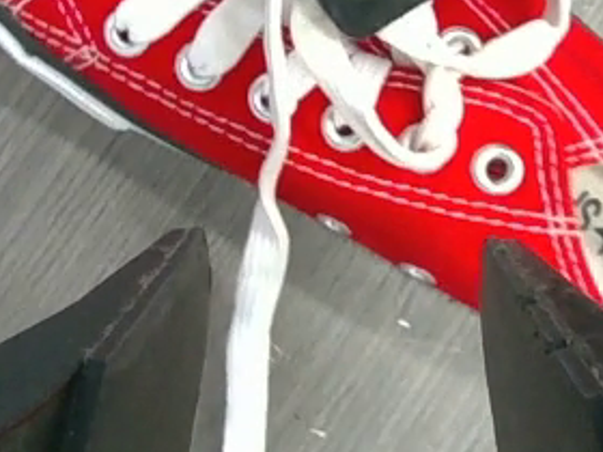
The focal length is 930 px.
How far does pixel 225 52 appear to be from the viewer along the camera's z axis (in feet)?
0.604

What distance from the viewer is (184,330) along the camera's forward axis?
0.128m

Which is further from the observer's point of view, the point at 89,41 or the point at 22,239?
the point at 22,239

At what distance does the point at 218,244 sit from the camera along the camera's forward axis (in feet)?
0.774

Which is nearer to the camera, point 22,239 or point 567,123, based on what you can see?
point 567,123

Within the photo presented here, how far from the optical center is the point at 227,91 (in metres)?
0.187

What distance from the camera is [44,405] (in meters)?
0.082

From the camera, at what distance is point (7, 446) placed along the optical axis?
0.068 meters

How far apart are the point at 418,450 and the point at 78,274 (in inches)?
3.80

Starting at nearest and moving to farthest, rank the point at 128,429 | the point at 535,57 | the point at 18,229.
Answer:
1. the point at 128,429
2. the point at 535,57
3. the point at 18,229

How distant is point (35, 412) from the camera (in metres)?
0.080

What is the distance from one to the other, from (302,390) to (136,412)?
14.1cm

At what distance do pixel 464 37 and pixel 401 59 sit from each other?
0.013 metres

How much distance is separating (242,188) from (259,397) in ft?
0.167

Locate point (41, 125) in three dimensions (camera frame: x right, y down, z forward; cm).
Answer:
(-6.3, -2.5, 23.1)

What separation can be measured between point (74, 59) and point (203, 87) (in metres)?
0.029

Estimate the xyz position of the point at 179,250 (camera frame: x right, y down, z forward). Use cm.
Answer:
(-1.7, 0.3, 13.4)

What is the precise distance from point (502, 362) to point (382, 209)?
0.068 meters

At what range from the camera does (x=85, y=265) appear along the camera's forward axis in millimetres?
233

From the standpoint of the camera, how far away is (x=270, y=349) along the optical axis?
23.8 cm

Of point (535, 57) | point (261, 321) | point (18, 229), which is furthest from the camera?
point (18, 229)

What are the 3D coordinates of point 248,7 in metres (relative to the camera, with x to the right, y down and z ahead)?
(-0.010, -0.044, 0.185)
